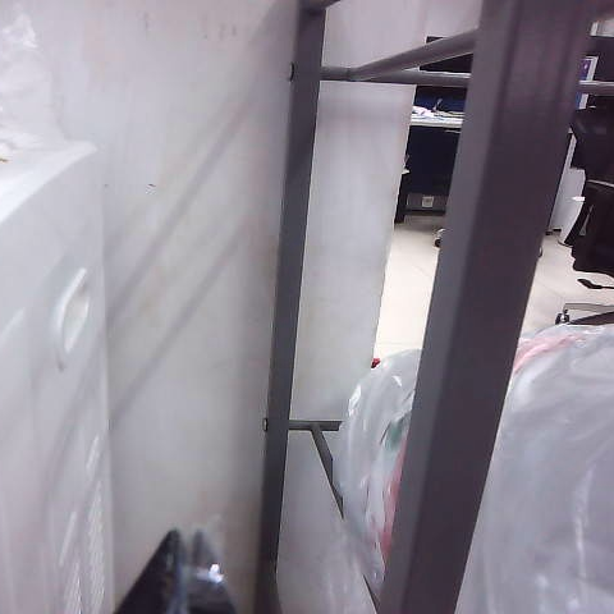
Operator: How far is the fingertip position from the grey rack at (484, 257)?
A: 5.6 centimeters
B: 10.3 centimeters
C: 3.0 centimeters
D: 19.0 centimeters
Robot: B
